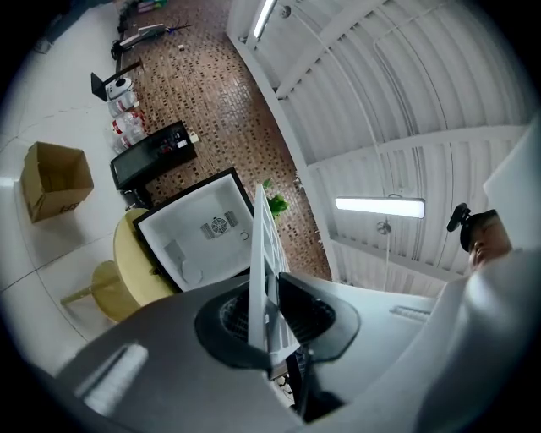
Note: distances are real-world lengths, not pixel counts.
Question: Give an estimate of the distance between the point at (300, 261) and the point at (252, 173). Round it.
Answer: 193cm

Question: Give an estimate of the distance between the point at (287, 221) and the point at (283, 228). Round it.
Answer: 14cm

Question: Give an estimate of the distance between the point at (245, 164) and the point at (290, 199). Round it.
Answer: 93cm

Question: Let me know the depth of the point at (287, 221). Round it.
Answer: 220cm

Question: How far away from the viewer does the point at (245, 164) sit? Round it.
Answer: 168cm

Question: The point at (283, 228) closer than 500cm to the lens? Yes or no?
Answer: yes

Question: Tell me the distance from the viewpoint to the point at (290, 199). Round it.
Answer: 215cm

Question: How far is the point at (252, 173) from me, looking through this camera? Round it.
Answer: 175cm

